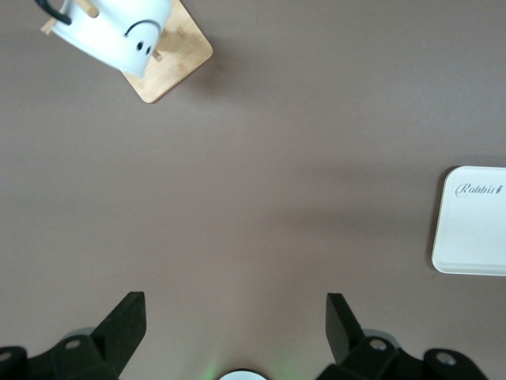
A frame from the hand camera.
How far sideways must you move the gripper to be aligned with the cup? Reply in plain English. 5 inches left, roughly.
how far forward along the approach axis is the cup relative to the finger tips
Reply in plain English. Approximately 6 inches.
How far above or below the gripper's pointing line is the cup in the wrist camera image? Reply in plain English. Roughly 8 inches up.
